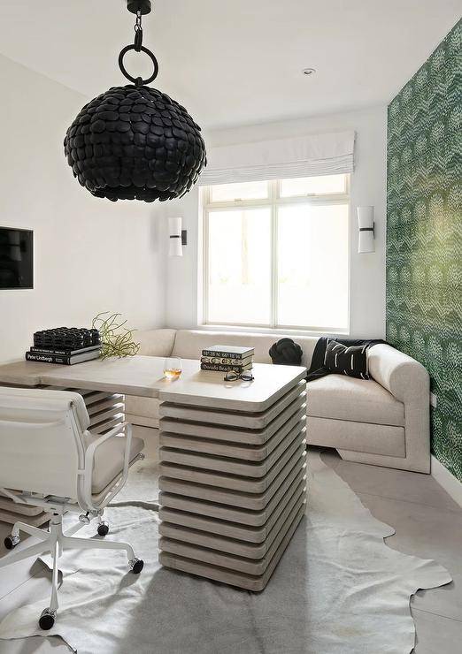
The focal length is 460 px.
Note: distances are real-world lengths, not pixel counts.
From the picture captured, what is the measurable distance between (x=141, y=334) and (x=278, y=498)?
2.80 meters

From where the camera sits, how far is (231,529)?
1.87 meters

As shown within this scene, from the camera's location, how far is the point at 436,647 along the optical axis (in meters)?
1.59

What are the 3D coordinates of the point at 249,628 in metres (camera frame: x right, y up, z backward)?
(0.07, -1.09, -1.68)

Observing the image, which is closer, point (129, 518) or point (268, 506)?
point (268, 506)

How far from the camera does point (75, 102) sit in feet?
12.2

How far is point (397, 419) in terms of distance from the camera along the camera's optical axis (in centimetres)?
321

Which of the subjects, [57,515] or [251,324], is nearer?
[57,515]

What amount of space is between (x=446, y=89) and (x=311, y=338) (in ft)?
7.22

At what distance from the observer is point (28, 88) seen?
10.8 ft

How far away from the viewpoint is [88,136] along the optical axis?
4.97ft

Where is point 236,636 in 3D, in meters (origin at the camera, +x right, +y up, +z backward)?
(0.02, -1.10, -1.64)

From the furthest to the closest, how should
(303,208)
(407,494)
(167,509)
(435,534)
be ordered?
1. (303,208)
2. (407,494)
3. (435,534)
4. (167,509)

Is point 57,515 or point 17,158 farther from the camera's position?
point 17,158

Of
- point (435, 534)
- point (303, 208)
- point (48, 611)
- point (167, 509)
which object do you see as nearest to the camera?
point (48, 611)

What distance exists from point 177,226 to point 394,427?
9.87ft

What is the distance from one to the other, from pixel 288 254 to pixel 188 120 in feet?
10.7

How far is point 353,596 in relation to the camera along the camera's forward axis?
1.86 m

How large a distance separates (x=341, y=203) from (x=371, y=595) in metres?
3.54

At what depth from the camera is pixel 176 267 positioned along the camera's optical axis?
5164 mm

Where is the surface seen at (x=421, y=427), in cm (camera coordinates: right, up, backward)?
(129, -68, -315)

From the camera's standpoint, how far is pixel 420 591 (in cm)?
189

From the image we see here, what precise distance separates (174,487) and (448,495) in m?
1.80
